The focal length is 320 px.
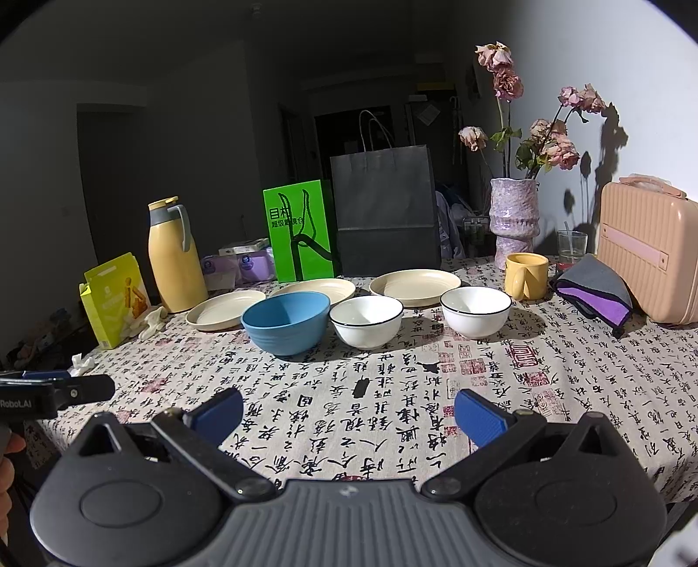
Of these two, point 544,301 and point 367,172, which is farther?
point 367,172

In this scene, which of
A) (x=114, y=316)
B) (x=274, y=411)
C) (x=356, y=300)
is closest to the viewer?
(x=274, y=411)

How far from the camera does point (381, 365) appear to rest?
1.536 feet

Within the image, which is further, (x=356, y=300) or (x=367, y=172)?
(x=367, y=172)

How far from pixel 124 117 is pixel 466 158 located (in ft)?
13.247

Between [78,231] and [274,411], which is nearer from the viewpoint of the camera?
[274,411]

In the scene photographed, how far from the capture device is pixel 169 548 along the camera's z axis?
35 millimetres

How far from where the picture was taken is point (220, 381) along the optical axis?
487 mm

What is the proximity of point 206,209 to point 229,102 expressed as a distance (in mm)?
1181

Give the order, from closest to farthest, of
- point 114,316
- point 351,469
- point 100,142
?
point 351,469 → point 114,316 → point 100,142

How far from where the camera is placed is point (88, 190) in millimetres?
2988

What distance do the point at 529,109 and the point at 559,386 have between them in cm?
151.3

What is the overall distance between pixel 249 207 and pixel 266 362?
9.651 feet

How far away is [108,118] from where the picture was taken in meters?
2.616

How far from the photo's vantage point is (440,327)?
0.557m

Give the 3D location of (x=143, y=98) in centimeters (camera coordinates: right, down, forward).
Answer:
(-244.8, -257.1, 260.4)

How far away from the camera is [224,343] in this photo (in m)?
0.611

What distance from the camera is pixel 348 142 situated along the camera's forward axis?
4.575 m

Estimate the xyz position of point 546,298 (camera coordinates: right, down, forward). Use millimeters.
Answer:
(422, -35, 605)

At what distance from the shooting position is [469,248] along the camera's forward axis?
2177 millimetres

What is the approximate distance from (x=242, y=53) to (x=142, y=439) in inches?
145.77

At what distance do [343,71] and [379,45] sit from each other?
902 millimetres

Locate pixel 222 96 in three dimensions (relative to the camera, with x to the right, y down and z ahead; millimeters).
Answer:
(-1310, -2246, 2589)
